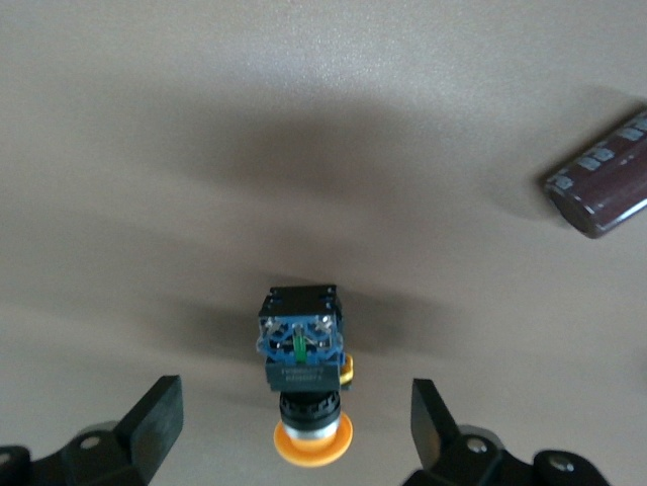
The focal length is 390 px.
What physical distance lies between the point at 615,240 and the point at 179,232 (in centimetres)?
19.7

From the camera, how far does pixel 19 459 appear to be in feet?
0.334

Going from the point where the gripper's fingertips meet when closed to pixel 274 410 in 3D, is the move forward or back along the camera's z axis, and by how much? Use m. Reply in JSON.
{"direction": "forward", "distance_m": 0.051}

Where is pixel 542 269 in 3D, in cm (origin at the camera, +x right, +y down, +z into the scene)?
(10.0, 1.2, 18.0)

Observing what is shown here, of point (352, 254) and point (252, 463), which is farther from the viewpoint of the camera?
point (252, 463)

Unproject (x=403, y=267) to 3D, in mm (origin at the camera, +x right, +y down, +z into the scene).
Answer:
(36, 11, 182)

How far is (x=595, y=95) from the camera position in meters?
0.153

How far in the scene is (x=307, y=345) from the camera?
0.169m

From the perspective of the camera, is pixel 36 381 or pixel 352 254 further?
pixel 36 381

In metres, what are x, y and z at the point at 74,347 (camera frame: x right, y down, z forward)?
(-0.133, 0.054, 0.204)

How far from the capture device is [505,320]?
19.0 cm

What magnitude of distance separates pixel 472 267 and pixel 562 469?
9.9 centimetres

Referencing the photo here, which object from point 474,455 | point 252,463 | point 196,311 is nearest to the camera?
point 474,455

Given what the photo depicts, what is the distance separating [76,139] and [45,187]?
0.093 feet

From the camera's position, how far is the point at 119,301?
0.635ft

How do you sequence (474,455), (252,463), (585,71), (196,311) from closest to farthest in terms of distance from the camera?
(474,455), (585,71), (196,311), (252,463)

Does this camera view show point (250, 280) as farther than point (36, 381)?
No

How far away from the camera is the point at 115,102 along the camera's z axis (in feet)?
0.527

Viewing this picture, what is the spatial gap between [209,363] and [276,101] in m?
0.136

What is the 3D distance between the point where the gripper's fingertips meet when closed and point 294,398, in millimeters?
20

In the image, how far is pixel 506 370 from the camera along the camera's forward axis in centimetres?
20.0

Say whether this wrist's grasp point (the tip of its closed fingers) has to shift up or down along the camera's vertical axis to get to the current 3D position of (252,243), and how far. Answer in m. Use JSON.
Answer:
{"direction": "up", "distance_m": 0.060}

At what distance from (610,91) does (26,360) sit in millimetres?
304

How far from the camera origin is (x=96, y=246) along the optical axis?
18.3 cm

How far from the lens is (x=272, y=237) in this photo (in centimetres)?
17.9

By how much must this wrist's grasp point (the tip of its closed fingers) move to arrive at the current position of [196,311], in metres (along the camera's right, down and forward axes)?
(-0.054, -0.027, 0.030)

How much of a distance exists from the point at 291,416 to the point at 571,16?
19.9 cm
